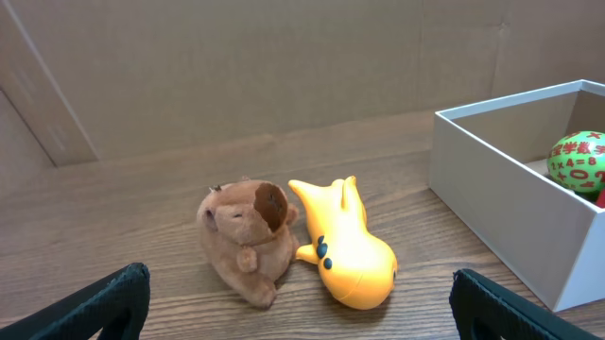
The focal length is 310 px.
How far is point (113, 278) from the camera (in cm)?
8.0
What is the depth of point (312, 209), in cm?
30.1
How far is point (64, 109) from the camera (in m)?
0.582
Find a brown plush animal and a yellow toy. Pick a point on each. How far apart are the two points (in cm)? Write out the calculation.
Brown plush animal: at (247, 215), depth ≈ 24.5 cm
Yellow toy: at (354, 258), depth ≈ 23.6 cm
Gap in the image plane ≈ 8.9 cm
Depth gap = 24.5 - 23.6 = 0.9 cm
Distance = √(gap in the image plane² + depth gap²) = √(8.9² + 0.9²) = 8.9 cm
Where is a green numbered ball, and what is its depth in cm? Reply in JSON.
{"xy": [577, 156], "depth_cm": 31.1}
